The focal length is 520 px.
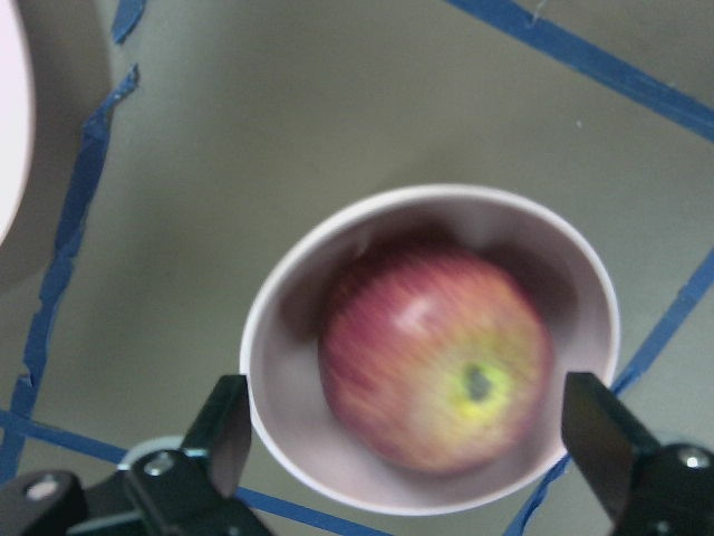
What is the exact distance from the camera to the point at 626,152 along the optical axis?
0.197 metres

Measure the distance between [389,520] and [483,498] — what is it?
83 millimetres

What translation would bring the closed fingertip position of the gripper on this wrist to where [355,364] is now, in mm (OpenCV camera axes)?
(-15, -9, 0)

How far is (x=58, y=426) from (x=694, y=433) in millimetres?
294

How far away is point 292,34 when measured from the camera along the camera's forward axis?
18.0cm

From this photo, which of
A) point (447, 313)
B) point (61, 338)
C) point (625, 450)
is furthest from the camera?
point (61, 338)

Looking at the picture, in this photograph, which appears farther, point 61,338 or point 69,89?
point 61,338

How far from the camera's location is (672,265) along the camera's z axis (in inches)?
8.41

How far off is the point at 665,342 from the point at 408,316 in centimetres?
13.9

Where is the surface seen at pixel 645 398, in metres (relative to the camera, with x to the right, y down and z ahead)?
(0.127, 0.060, 0.237)

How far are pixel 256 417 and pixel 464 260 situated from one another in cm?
8.6

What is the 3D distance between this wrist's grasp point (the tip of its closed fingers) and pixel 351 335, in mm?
23

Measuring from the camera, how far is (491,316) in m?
0.155

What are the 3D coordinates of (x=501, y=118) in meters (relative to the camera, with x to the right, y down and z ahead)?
(0.050, -0.054, 0.191)

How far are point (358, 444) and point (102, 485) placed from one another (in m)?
0.109

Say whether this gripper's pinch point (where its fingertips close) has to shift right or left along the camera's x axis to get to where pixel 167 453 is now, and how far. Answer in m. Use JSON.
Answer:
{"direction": "left", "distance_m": 0.052}

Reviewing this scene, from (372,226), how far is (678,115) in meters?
0.121

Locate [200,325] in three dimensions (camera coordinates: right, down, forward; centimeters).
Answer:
(-6.9, 2.5, 21.9)

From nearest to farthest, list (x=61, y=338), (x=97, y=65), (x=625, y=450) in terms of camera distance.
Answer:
1. (x=625, y=450)
2. (x=97, y=65)
3. (x=61, y=338)

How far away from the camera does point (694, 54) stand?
185 mm

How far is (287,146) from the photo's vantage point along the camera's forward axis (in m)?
0.193

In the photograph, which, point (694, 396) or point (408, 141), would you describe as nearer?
point (408, 141)

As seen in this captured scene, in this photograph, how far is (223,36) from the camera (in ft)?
0.588

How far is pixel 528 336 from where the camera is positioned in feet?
0.527

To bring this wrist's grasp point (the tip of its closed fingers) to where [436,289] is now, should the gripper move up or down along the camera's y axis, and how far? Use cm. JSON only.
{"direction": "up", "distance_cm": 3.2}

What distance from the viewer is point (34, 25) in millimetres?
176
